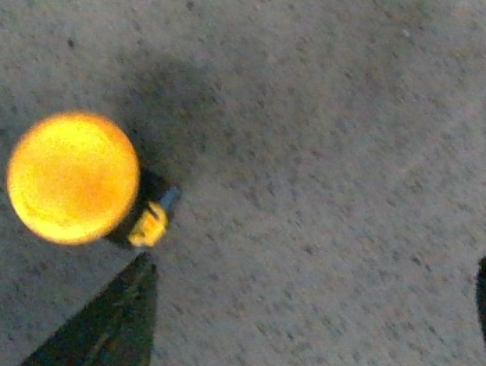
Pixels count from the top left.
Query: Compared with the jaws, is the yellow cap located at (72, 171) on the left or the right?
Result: I'm going with left.
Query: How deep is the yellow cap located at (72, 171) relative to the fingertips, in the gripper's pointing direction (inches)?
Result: About 2.2 inches.
